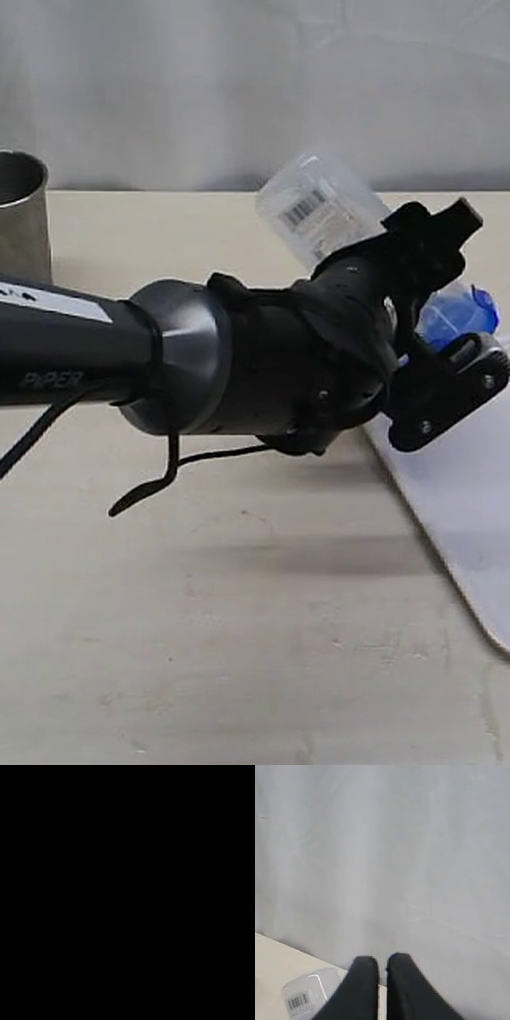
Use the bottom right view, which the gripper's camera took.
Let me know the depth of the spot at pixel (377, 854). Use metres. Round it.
0.75m
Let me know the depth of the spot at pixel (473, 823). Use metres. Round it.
0.67m
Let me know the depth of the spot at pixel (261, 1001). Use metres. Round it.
0.74m
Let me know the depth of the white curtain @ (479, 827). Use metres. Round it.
0.67m
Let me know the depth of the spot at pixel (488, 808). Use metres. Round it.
0.65m
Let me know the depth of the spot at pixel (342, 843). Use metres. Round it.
0.76m
